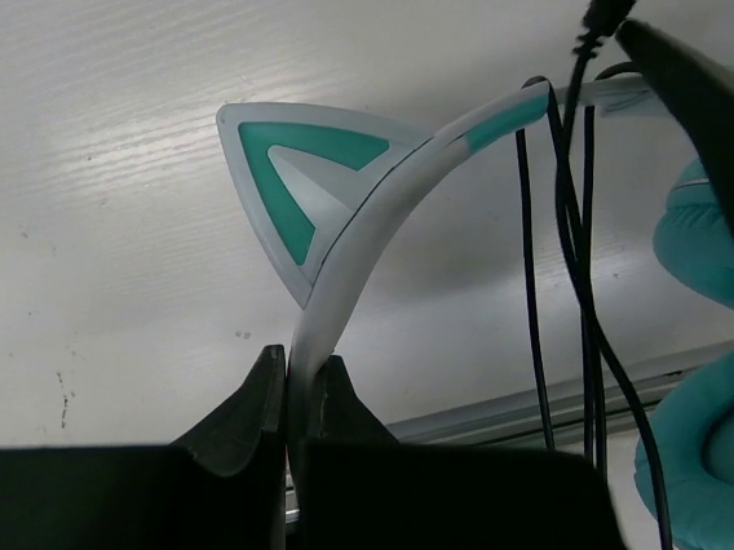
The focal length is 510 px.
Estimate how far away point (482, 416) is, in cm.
32.1
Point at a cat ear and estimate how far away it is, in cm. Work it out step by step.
Position in the image: (305, 164)
Edges: (219, 111), (355, 212)
Size in pixels = √((355 - 219)² + (212 - 111)²) = 169 px
Physical size ≈ 4.1 cm
Depth = focal length × physical size / size in pixels = 510 × 4.1 / 169 = 12.4 cm
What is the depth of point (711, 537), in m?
0.145
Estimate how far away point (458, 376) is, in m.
0.311
